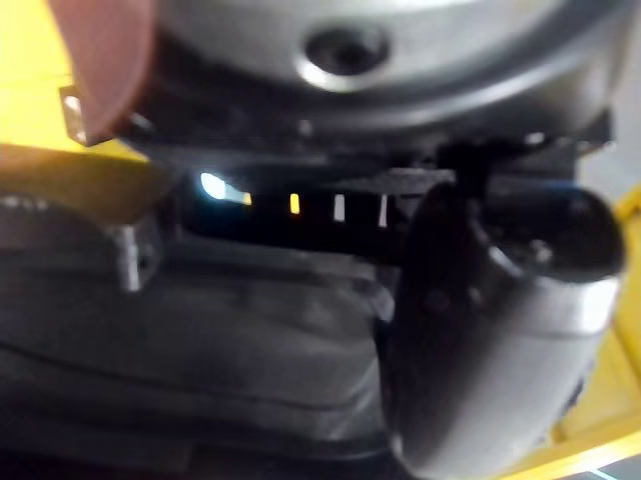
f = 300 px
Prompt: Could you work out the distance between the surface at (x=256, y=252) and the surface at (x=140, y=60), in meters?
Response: 0.062 m or so.

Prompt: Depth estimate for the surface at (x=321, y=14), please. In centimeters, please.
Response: 4.4 cm from the camera.

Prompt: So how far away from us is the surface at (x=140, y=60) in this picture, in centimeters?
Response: Somewhere near 4.0 cm.

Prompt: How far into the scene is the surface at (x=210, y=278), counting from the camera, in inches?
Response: That's 4.1 in.

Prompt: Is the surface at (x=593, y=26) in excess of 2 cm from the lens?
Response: Yep

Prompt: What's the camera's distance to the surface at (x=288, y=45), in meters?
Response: Approximately 0.047 m.

